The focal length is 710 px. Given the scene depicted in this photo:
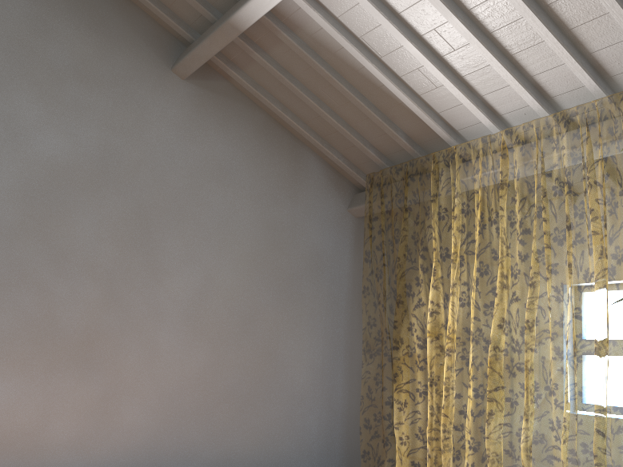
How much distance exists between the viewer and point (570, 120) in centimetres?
1273

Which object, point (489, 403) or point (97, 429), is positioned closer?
point (97, 429)

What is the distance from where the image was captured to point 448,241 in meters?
15.6

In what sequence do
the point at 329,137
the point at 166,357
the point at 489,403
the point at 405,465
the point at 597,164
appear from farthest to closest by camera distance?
the point at 405,465 > the point at 489,403 > the point at 597,164 > the point at 329,137 > the point at 166,357

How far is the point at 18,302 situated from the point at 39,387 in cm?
62

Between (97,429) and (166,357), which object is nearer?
(97,429)

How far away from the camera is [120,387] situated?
17.4ft

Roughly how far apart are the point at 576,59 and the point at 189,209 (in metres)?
3.13

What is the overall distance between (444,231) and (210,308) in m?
10.6

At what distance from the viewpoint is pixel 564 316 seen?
1191 cm

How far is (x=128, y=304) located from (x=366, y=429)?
1170cm

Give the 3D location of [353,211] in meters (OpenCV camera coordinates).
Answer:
(0.39, -0.20, 6.55)

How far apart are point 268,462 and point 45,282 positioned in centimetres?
232

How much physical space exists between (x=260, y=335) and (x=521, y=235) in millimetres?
8721

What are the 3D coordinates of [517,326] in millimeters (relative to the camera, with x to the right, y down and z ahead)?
(3901, 1761, 13272)

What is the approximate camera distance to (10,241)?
505cm

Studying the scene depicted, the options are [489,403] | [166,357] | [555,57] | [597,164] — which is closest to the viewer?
[555,57]

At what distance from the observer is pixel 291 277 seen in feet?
20.3

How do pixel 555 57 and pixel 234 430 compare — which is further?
pixel 234 430

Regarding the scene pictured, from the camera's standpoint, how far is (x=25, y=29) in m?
5.29

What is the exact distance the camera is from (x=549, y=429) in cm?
1234

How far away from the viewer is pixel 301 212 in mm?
6337

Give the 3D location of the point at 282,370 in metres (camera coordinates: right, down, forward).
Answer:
(-0.25, 1.17, 6.04)
